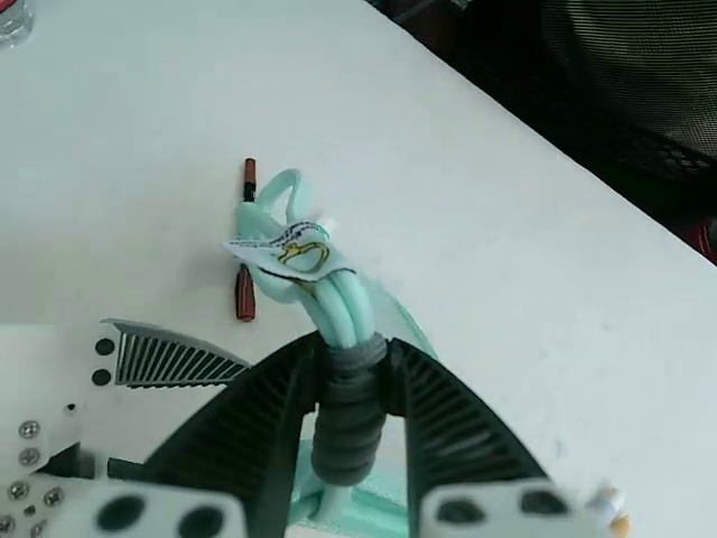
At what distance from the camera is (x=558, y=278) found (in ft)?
1.436

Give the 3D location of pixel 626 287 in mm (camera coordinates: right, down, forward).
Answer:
(227, 16, 448)

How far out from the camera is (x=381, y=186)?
1.445 ft

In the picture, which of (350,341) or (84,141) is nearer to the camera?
(350,341)

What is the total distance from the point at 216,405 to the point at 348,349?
3.5 cm

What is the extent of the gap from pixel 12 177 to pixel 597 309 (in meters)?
0.475

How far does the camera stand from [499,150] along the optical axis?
486 millimetres

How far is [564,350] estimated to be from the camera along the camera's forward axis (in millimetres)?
409

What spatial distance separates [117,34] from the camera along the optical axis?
1.482ft

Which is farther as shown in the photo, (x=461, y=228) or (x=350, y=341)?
(x=461, y=228)

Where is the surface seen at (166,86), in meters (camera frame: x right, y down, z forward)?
(-0.176, -0.158, 0.438)

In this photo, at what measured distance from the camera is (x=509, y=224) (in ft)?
1.480

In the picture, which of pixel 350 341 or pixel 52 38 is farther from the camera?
pixel 52 38

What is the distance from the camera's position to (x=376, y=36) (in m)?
0.516

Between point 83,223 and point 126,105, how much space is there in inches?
4.49

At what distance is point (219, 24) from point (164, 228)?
223 millimetres

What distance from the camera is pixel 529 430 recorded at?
0.374 m

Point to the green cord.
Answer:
(337,304)
